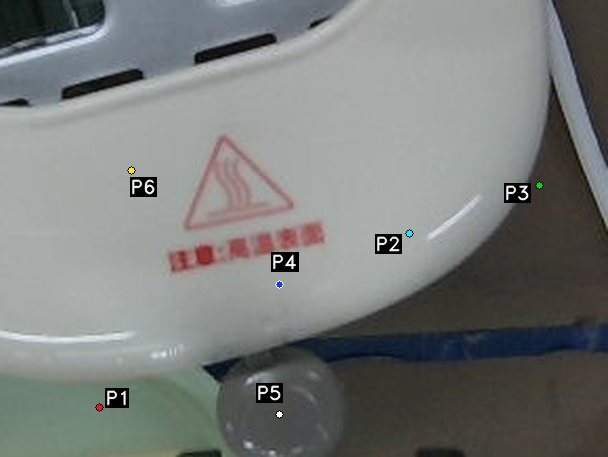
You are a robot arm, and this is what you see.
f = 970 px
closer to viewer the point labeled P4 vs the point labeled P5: the point labeled P4
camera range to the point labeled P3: 32.0 cm
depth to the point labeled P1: 31.6 cm
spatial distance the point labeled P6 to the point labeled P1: 18.0 cm
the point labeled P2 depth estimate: 16.0 cm
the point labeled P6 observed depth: 15.3 cm
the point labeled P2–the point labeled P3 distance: 17.1 cm
